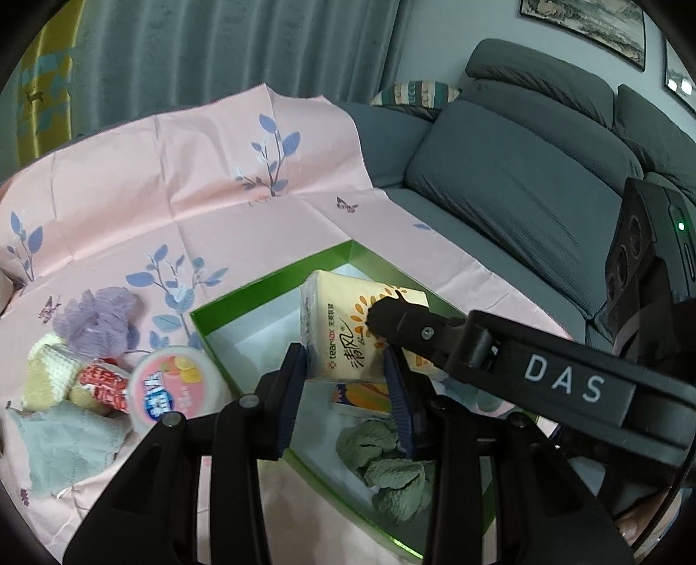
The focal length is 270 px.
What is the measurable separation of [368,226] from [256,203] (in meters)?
0.22

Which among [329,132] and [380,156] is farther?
[380,156]

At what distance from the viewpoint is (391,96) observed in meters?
0.79

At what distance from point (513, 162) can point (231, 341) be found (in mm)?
728

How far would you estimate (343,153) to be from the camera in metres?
0.59

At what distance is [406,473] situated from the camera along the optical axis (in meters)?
0.15

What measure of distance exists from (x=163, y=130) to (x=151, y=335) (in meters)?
0.40

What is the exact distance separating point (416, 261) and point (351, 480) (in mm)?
353

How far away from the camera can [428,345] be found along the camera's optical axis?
88 mm

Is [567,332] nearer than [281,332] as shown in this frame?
No

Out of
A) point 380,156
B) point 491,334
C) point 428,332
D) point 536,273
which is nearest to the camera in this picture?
point 491,334

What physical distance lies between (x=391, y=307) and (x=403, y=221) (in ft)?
1.57

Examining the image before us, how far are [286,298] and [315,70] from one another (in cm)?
108.3

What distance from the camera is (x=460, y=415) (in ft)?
0.22

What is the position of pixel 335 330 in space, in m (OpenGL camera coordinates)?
(-0.006, -0.020, -0.116)

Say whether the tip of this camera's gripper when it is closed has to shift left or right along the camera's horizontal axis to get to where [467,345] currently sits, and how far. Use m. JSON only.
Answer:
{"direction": "right", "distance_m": 0.028}

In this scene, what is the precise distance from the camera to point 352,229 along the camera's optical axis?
0.47 m

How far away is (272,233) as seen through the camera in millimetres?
412

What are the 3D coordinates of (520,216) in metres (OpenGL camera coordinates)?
(0.411, 0.163, -0.530)

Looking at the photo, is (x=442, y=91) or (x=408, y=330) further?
(x=442, y=91)

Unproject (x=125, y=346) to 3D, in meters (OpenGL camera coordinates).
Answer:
(-0.237, -0.066, -0.204)

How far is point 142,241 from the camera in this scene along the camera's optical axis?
35.3 centimetres

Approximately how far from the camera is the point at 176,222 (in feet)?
1.32

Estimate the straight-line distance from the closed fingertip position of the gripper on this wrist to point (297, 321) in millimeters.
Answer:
171

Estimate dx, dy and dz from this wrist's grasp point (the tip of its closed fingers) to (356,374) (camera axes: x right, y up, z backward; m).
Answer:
(0.004, -0.005, 0.018)

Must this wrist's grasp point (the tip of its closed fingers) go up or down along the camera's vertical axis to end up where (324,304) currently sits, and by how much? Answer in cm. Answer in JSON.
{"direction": "up", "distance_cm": 2.6}

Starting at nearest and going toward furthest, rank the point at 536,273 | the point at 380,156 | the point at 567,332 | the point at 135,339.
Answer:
the point at 135,339
the point at 567,332
the point at 536,273
the point at 380,156
